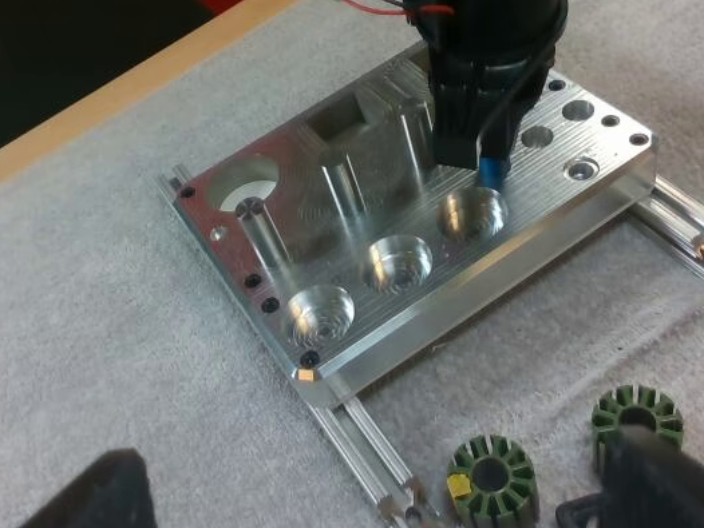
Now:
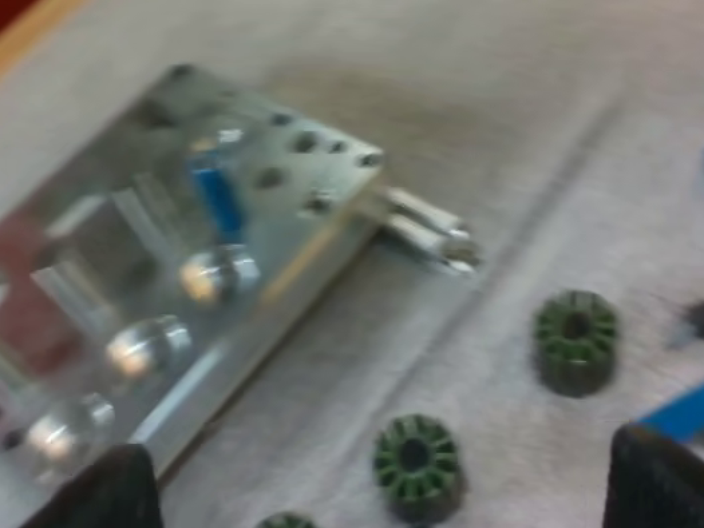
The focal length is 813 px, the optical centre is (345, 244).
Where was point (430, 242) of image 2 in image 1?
[683, 233]
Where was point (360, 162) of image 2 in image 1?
[631, 139]
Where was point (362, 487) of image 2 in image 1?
[568, 443]
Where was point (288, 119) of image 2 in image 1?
[566, 87]
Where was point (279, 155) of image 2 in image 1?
[552, 118]
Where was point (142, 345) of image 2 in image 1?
[390, 258]
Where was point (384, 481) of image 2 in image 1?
[599, 439]
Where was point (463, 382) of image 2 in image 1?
[692, 374]
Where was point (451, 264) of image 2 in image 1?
[701, 259]
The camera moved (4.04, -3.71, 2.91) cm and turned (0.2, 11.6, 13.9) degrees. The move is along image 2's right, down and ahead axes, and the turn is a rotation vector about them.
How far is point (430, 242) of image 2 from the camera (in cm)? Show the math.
In image 1: (683, 233)
Lens distortion: small
Without the rotation = (683, 233) rotated by (-0.2, -11.6, -13.9) degrees = (493, 179)
Parallax in x = 493 − 430 = 63 px
Pixels from centre = 493 − 345 = 148 px
Depth = (focal length × move right − pixels from centre × move ahead) ÷ parallax = (813 × 4.04 − 148 × 2.91) ÷ 63 = (3284.52 − 430.68) ÷ 63 = 2853.84 ÷ 63 = 45.3 cm
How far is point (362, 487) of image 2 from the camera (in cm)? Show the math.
In image 1: (568, 443)
Lens distortion: small
Without the rotation = (568, 443) rotated by (-0.2, -11.6, -13.9) degrees = (439, 400)
Parallax in y = 400 − 487 = -87 px
Pixels from centre = 400 − 244 = 156 px
Depth = (focal length × move down − pixels from centre × move ahead) ÷ parallax = (813 × (-3.71) − 156 × 2.91) ÷ (-87) = (-3016.23 − 453.96) ÷ (-87) = -3470.19 ÷ (-87) = 39.9 cm
